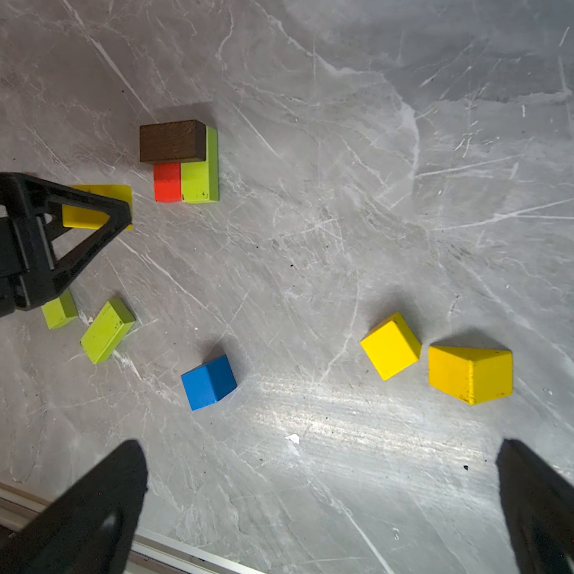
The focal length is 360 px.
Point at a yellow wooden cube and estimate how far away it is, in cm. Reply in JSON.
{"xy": [390, 345], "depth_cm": 24.6}
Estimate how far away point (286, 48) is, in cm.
29.7
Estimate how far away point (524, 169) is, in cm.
24.1
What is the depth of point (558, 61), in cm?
23.3
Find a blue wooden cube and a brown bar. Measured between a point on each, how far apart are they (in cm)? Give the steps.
Blue wooden cube: pixel (209, 382), depth ≈ 29.8 cm
Brown bar: pixel (174, 143), depth ≈ 30.0 cm
Difference across the image ≈ 18.9 cm
Depth difference = 30.0 − 29.8 = 0.2 cm
Distance = √(difference across the image² + depth difference²) = √(18.9² + 0.2²) = 18.9 cm
